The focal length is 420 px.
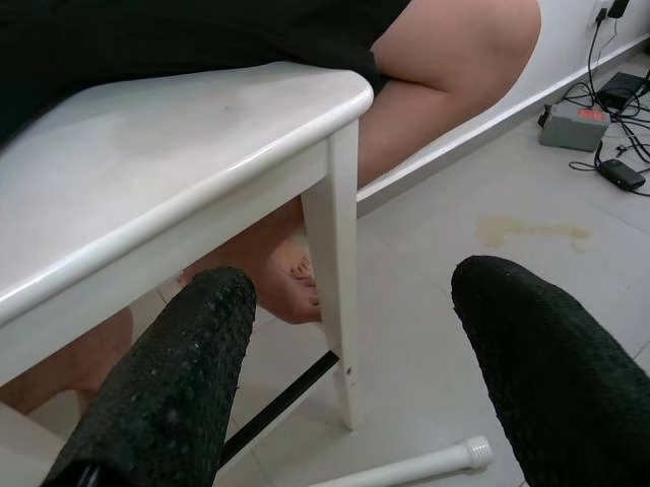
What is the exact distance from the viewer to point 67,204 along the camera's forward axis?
0.244m

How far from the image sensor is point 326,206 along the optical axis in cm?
40.5

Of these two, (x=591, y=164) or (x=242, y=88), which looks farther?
(x=591, y=164)

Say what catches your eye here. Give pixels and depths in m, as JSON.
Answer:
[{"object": "loose leg", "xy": [461, 455], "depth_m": 0.776}]

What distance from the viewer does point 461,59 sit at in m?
0.378

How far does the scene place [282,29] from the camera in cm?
32.5

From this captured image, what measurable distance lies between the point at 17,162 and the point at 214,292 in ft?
0.917

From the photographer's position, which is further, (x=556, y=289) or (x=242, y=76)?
(x=242, y=76)

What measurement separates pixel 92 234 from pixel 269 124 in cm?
13.7

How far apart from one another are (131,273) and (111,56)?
182mm

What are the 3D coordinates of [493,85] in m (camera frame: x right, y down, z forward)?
(0.164, -0.156, 0.405)

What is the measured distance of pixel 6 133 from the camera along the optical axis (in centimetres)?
30.1

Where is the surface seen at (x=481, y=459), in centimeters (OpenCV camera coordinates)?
(29.1, 40.7, 77.1)

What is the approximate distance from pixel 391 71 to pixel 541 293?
0.356 m

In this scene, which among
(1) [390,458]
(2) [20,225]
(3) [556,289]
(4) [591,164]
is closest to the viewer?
(3) [556,289]

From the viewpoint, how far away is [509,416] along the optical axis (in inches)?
3.08

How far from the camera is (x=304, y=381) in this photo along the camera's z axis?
0.644 metres

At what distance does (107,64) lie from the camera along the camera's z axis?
0.323 metres
